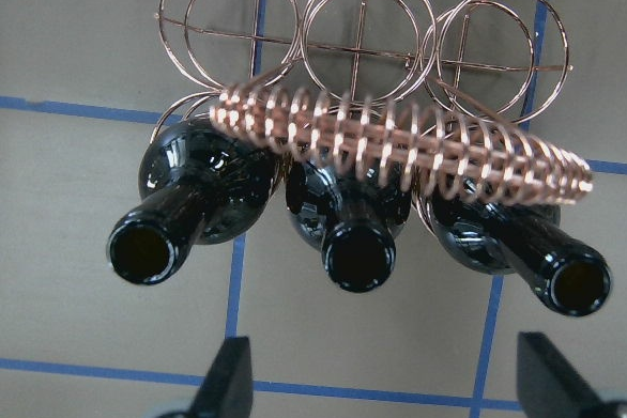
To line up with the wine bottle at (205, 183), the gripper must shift left.
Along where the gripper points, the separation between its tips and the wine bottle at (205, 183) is 8.9 cm.
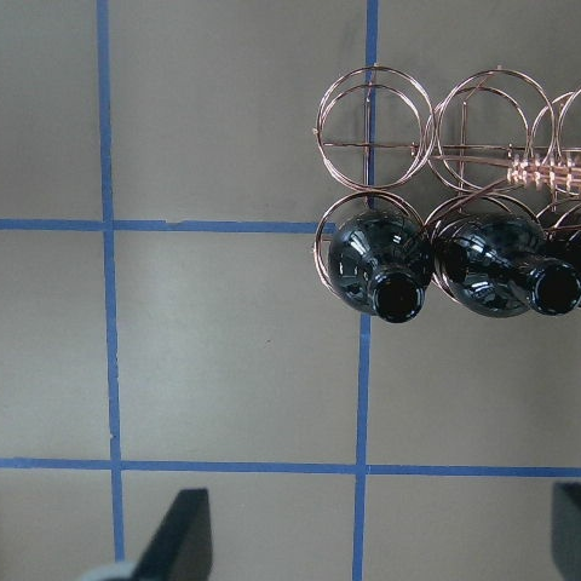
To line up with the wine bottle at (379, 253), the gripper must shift right.
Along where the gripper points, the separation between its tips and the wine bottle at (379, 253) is 19.7 cm.
